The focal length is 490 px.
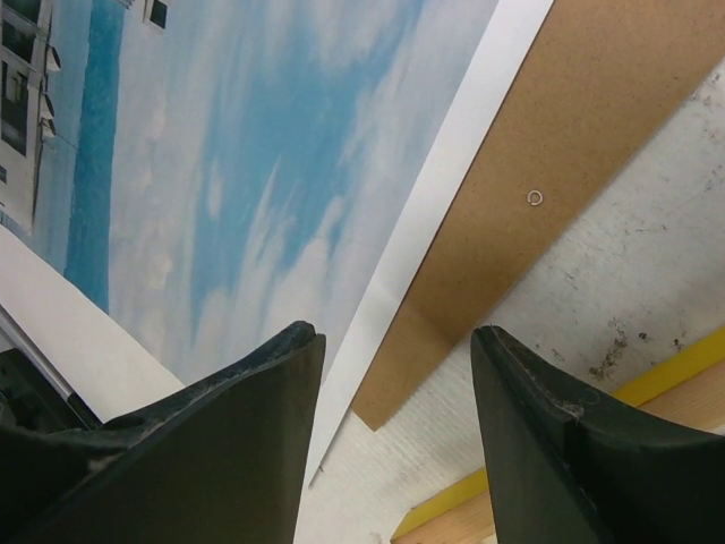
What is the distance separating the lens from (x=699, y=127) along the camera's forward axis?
12.1cm

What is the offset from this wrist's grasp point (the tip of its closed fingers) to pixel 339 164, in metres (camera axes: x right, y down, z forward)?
(-0.018, -0.057, 0.030)

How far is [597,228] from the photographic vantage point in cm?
14.1

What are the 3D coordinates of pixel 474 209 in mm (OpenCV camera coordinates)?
(36, -20, 157)

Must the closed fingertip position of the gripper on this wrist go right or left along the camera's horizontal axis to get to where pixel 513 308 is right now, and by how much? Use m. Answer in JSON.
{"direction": "right", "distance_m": 0.041}

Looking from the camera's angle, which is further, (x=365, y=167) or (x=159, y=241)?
(x=159, y=241)

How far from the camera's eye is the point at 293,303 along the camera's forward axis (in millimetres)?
209

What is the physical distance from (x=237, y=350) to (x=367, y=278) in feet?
0.284

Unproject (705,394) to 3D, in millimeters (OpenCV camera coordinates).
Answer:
(89, 32, 120)

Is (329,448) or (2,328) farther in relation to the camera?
(2,328)

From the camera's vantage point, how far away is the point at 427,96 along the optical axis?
0.155m

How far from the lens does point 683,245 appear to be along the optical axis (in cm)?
13.0

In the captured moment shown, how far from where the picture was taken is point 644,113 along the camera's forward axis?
126 mm

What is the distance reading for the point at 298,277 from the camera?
8.02 inches

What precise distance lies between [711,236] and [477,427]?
0.335ft

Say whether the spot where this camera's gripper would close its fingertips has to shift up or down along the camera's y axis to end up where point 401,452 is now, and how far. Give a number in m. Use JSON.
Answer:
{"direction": "down", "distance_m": 0.057}

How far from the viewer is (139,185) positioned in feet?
0.796

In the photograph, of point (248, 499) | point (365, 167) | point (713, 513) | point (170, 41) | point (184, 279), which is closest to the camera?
point (713, 513)

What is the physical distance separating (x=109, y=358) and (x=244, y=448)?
25.7 cm

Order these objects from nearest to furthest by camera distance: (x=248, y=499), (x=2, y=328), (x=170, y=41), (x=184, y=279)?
(x=248, y=499) < (x=170, y=41) < (x=184, y=279) < (x=2, y=328)

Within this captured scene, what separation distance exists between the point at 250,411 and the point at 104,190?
0.702ft

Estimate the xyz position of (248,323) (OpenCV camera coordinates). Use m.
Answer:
(-0.051, 0.023, 0.227)

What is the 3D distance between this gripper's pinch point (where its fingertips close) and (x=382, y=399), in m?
0.060

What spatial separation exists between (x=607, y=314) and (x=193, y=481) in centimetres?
12.8

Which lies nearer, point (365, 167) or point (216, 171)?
point (365, 167)

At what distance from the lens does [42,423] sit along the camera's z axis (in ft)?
1.154

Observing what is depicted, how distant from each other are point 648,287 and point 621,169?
0.035 m
